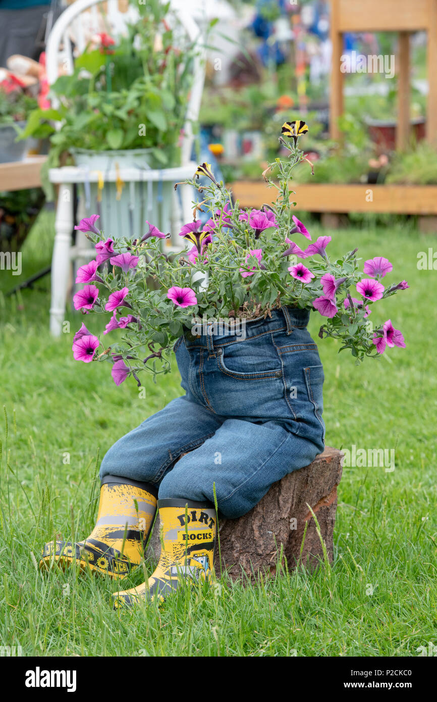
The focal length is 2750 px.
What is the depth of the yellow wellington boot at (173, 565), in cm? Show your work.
Edge pixels: (178, 499), (128, 605)
Real span ~ 21.5 cm
Span in the image = sqrt((178 - 128)**2 + (605 - 499)**2) = 117 px
Distance = focal length * real span / span in the image = 2750 * 21.5 / 117 = 505.3 cm
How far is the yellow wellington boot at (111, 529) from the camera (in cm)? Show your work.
Edge pixels: (112, 475), (90, 570)
Real span ~ 18.2 cm
Span in the image = sqrt((112 - 90)**2 + (570 - 475)**2) = 98 px
Distance = focal length * real span / span in the image = 2750 * 18.2 / 98 = 510.7 cm
